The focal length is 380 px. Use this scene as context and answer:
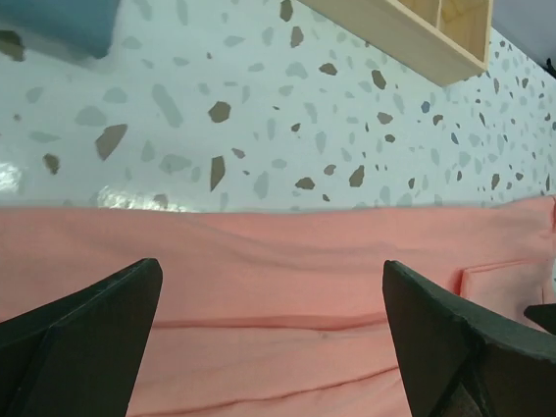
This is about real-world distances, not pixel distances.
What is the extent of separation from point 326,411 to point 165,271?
0.184 meters

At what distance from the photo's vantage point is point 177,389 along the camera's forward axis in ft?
0.849

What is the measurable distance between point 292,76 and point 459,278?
27.4 cm

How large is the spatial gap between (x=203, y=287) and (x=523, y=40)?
1.839ft

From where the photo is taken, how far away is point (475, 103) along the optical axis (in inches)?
17.71

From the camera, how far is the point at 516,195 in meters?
0.488

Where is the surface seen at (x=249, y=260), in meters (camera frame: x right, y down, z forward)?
(-0.021, 0.039, 0.292)

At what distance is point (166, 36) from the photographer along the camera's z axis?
26.7cm

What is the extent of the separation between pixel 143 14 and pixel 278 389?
0.291 meters

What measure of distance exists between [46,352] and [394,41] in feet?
1.207

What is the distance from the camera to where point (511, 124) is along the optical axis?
490 millimetres

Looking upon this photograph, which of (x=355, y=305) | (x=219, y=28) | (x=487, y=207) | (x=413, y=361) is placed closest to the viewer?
(x=413, y=361)

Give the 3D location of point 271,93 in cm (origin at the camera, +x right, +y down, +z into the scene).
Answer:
(-0.5, -9.3, 30.8)

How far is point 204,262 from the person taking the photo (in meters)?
0.275

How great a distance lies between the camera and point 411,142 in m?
0.390

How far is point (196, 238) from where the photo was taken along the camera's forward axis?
27.2cm

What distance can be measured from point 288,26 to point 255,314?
0.237m

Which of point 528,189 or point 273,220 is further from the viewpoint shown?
point 528,189

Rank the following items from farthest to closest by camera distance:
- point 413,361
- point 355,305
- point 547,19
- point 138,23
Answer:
point 547,19 → point 355,305 → point 138,23 → point 413,361

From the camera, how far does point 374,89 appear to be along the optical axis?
1.201 feet

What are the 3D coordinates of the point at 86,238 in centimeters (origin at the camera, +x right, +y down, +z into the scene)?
(-11.7, 1.9, 23.8)

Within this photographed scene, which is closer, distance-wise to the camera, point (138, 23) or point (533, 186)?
point (138, 23)

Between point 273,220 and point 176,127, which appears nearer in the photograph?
point 176,127
